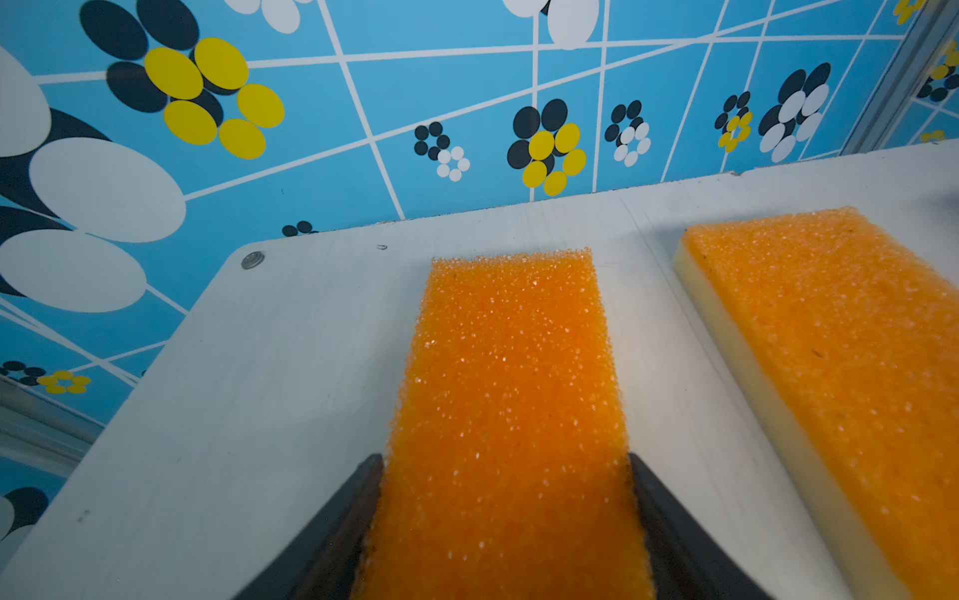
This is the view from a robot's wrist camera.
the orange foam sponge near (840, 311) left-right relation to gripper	right
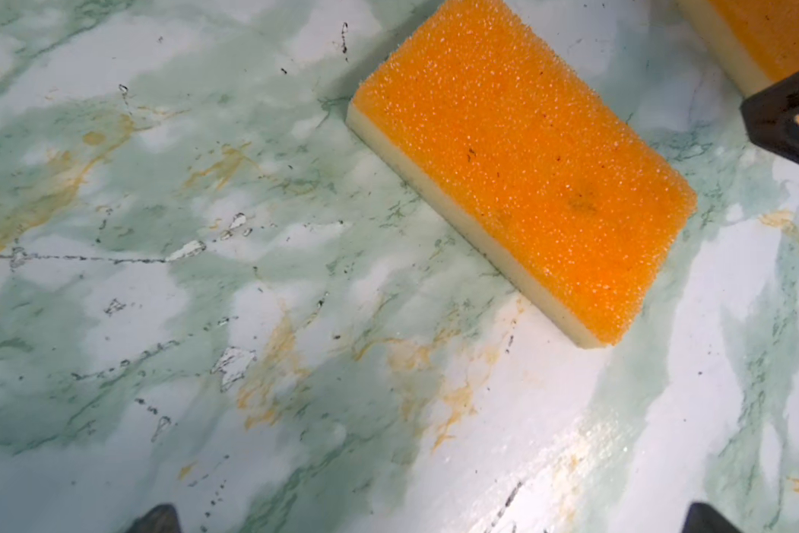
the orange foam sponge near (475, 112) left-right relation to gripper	right
